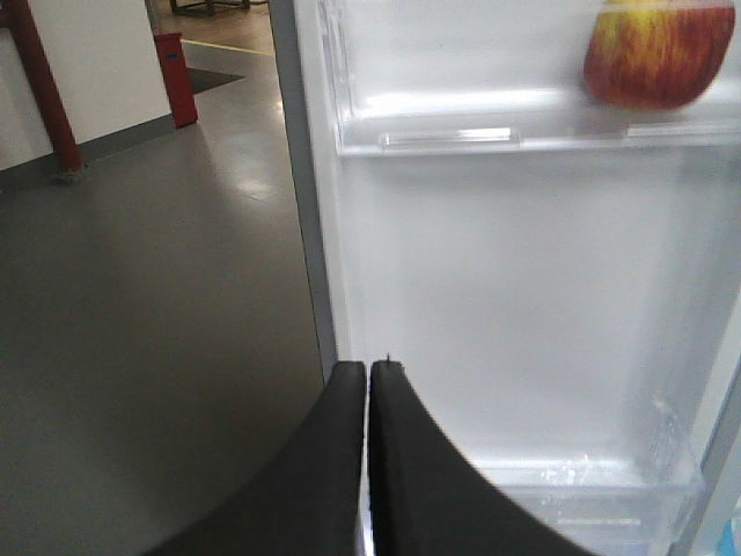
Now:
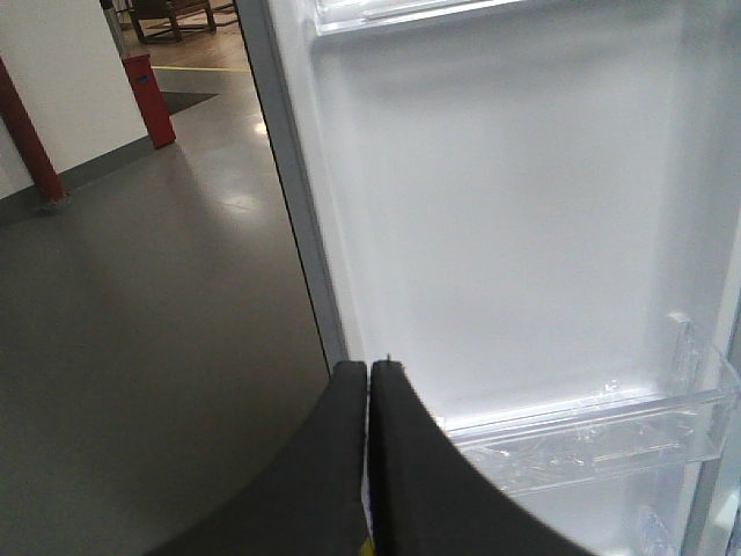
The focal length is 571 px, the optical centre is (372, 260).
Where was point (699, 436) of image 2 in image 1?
[663, 520]
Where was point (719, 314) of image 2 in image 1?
[695, 411]
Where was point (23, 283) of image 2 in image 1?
[35, 251]
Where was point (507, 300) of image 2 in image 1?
[498, 372]
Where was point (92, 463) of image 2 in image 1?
[86, 441]
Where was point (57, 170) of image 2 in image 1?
[77, 141]
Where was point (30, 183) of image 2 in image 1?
[50, 151]
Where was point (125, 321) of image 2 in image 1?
[131, 301]
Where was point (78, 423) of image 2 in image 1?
[76, 399]
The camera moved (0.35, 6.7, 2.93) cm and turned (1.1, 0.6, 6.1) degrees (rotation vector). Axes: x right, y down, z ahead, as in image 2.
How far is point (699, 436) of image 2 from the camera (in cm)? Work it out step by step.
Match in image 1: (663, 520)
Lens distortion: small
Corrected for the turn = (663, 520) rotated by (-1.1, -0.6, -6.1) degrees = (684, 500)
Disparity in y = 500 − 436 = 64 px
Pixels from centre = 500 − 260 = 240 px
Depth = (focal length × move down − pixels from centre × move ahead) / disparity = (571 × 6.7 − 240 × 2.93) / 64 = (3825.7 − 703.2) / 64 = 3122.5 / 64 = 48.8 cm
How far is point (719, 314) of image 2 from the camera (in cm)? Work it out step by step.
Match in image 1: (695, 411)
Lens distortion: small
Corrected for the turn = (695, 411) rotated by (-1.1, -0.6, -6.1) degrees = (703, 387)
Disparity in y = 387 − 314 = 73 px
Pixels from centre = 387 − 260 = 127 px
Depth = (focal length × move down − pixels from centre × move ahead) / disparity = (571 × 6.7 − 127 × 2.93) / 73 = (3825.7 − 372.11) / 73 = 3453.59 / 73 = 47.3 cm
